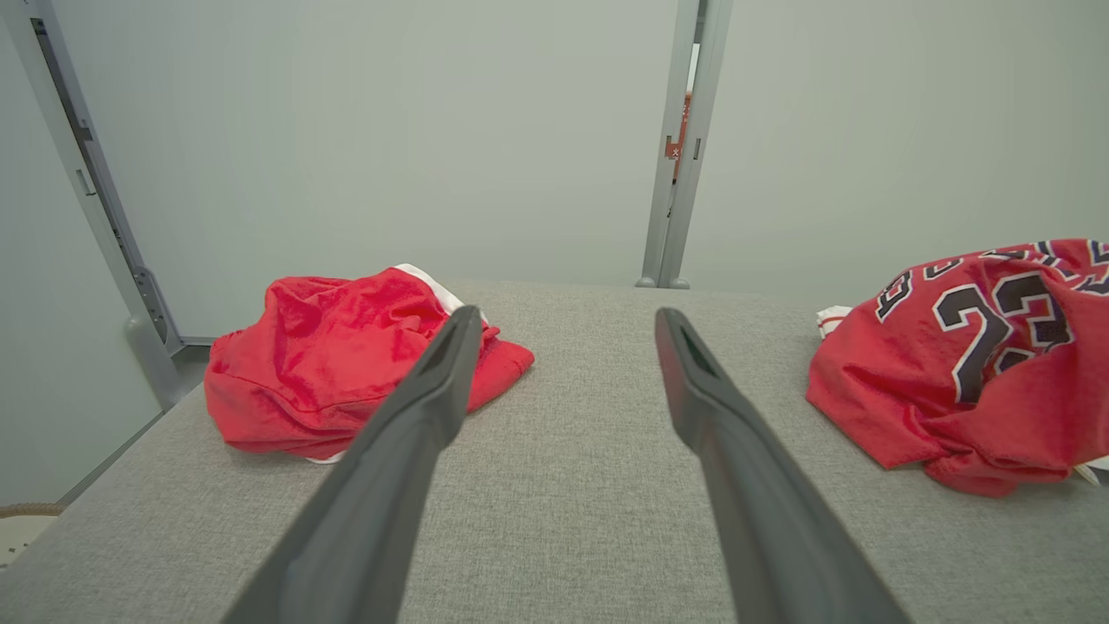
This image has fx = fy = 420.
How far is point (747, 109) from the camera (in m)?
0.674
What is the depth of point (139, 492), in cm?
23.9
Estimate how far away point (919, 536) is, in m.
0.218
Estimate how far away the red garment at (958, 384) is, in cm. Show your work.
Real size ≈ 14.7 cm
Edges: (958, 256), (958, 489)
Size in the image = 489 - 256 = 233 px
Depth = focal length * real size / size in the image = 420 * 14.7 / 233 = 26.5 cm
